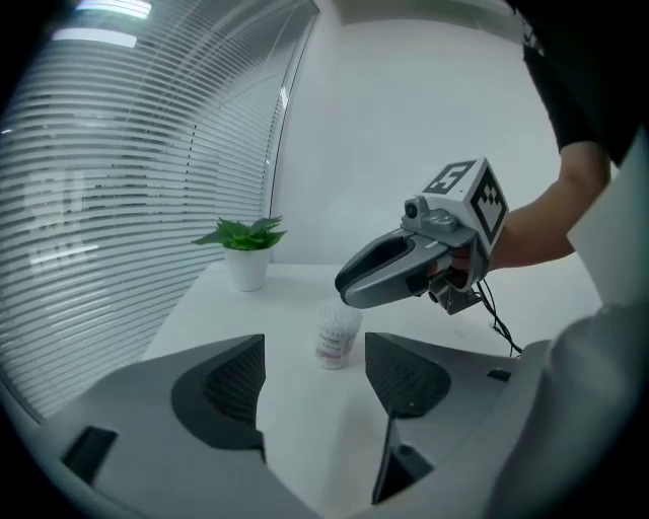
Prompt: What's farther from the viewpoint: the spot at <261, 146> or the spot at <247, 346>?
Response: the spot at <261, 146>

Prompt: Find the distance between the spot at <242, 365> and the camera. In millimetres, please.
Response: 61 mm

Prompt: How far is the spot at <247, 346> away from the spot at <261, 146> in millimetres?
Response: 695 mm

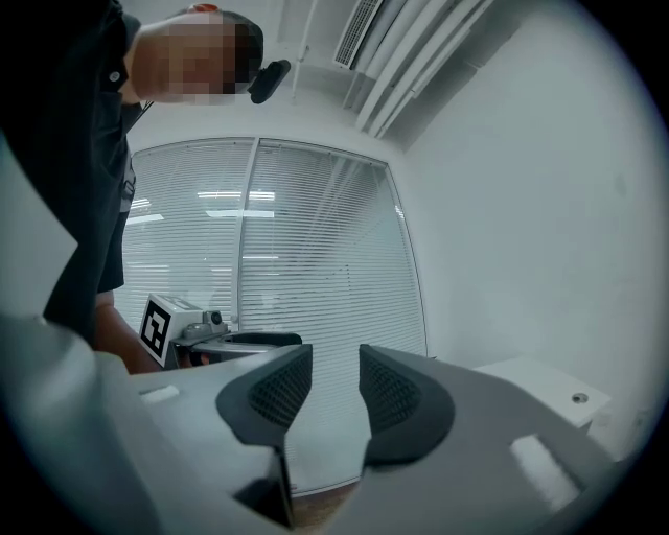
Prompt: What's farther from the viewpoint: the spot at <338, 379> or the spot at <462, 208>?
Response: the spot at <462, 208>

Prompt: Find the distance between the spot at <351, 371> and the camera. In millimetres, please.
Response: 745 mm

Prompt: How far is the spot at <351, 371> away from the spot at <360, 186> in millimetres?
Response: 1175 mm

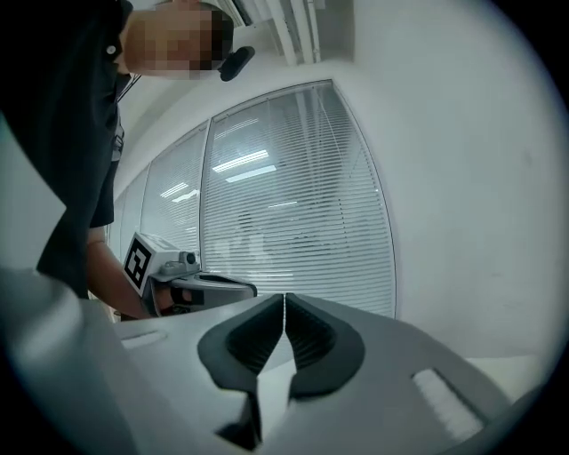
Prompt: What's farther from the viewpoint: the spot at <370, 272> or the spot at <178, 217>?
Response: the spot at <178, 217>

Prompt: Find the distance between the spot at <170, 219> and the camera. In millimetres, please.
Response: 934 mm

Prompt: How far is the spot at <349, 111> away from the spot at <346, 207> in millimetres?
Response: 639 mm

